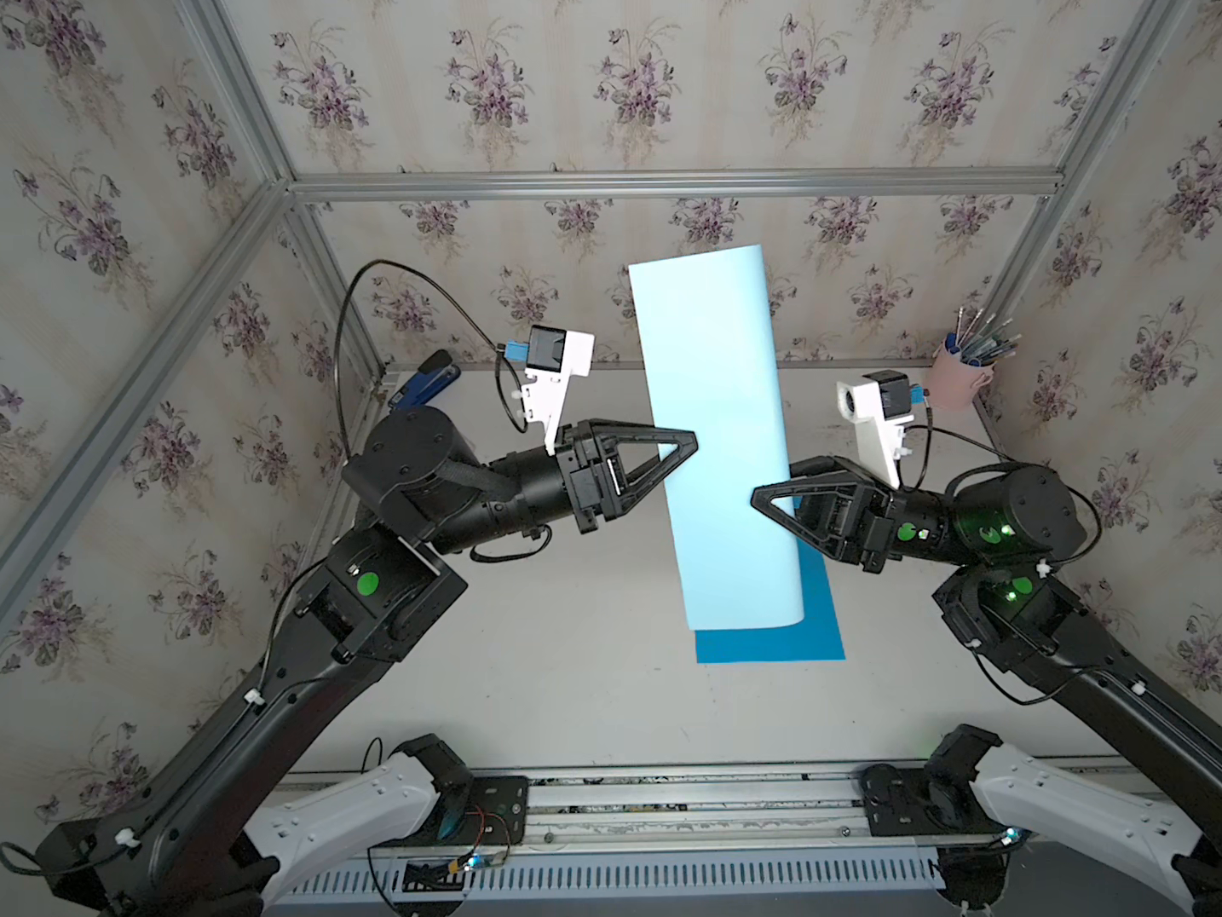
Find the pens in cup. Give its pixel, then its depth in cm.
(978, 342), 113.1 cm
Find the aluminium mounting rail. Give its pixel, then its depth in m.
(816, 810), 0.762 m
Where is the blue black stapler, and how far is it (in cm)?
(432, 377), 116.3 cm
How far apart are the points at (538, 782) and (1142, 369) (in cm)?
97.6
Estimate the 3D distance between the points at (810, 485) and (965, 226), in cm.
82.0
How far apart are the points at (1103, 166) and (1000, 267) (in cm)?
21.5
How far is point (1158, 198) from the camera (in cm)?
83.0
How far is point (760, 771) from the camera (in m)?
0.78
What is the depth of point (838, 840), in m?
0.73
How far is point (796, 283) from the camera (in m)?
1.15
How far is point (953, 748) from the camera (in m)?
0.68
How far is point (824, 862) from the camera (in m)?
0.72
